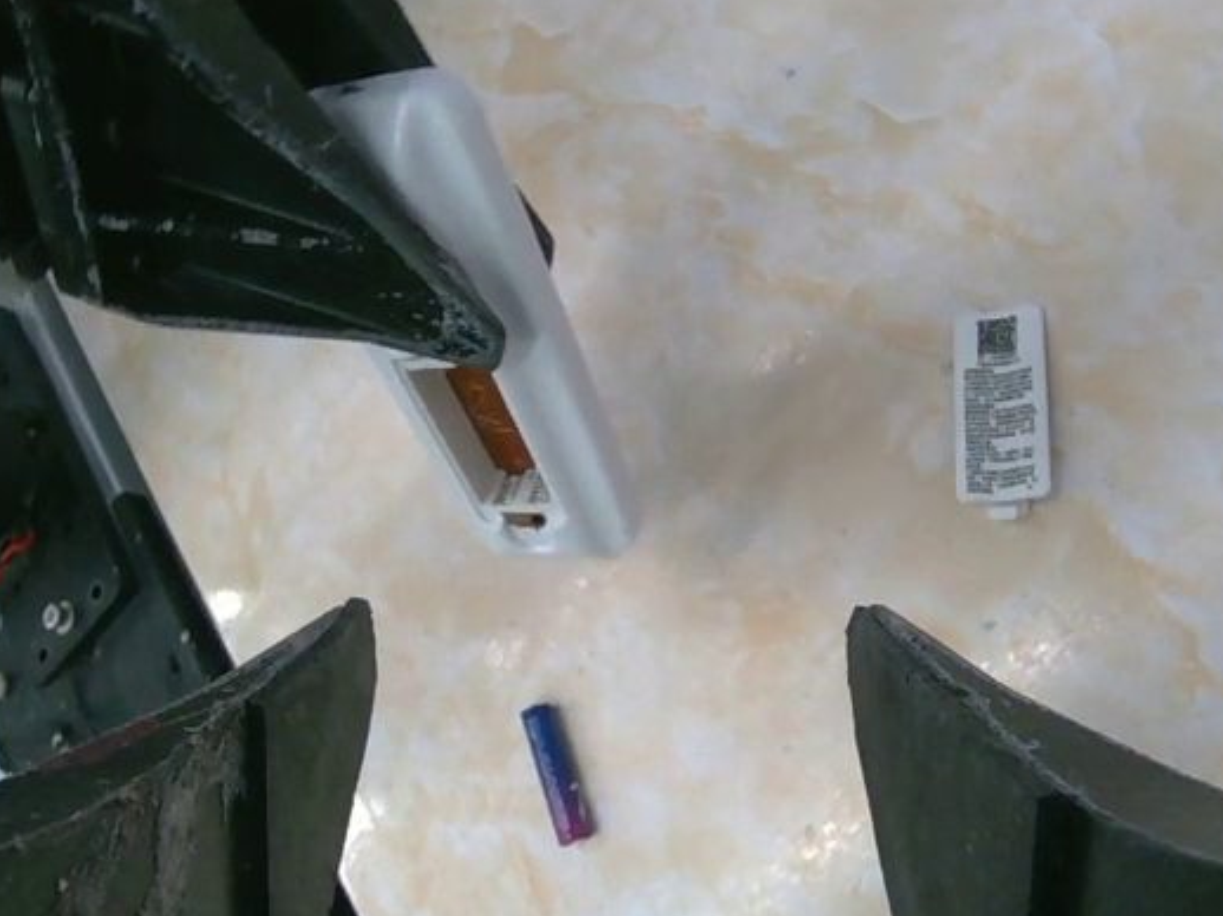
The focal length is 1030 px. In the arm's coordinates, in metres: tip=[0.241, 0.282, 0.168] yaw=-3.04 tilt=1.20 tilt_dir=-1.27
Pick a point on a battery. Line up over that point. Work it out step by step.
Battery: pixel (541, 718)
Going straight down, the gripper lands at: (865, 702)
Gap right in the picture ~ -0.102 m
Gap up in the picture ~ -0.002 m
Picture right, in the arm's axes = (cos(yaw), sin(yaw)) = (cos(-3.04), sin(-3.04)) = (-0.995, -0.101)
Picture up, in the arm's axes = (-sin(yaw), cos(yaw)) = (0.101, -0.995)
Move = gap right * picture right + gap up * picture up = -0.102 * (-0.995, -0.101) + (-0.002) * (0.101, -0.995) = (0.101, 0.012) m
New position = tip + move = (0.241, 0.282) + (0.101, 0.012) = (0.342, 0.294) m
Distance to move = sqrt(0.101**2 + 0.012**2) = 0.102 m
Lined up before moving (within 0.02 m)? 0.102 >= 0.02, so no
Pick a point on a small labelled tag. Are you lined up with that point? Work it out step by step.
Small labelled tag: pixel (999, 338)
Going straight down, the gripper lands at: (865, 702)
Gap right in the picture ~ 0.045 m
Gap up in the picture ~ 0.097 m
Picture right, in the arm's axes = (cos(yaw), sin(yaw)) = (cos(-3.04), sin(-3.04)) = (-0.995, -0.101)
Picture up, in the arm's axes = (-sin(yaw), cos(yaw)) = (0.101, -0.995)
Move = gap right * picture right + gap up * picture up = 0.045 * (-0.995, -0.101) + 0.097 * (0.101, -0.995) = (-0.035, -0.101) m
New position = tip + move = (0.241, 0.282) + (-0.035, -0.101) = (0.206, 0.181) m
Distance to move = sqrt((-0.035)**2 + (-0.101)**2) = 0.107 m
Lined up (within 0.02 m)? 0.107 >= 0.02, so no
